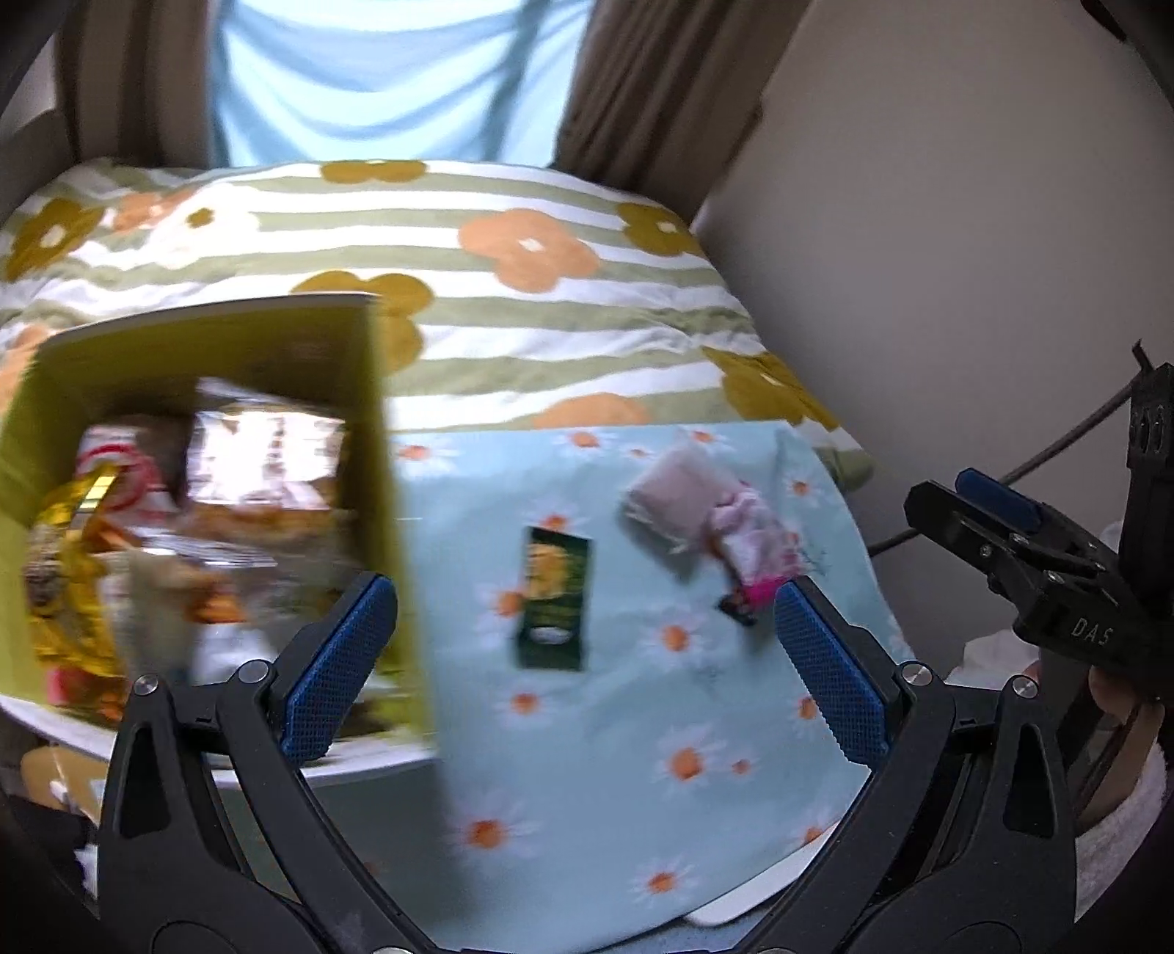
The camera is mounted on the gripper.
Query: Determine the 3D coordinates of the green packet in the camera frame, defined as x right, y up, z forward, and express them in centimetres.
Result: (-2.2, -10.6, 30.9)
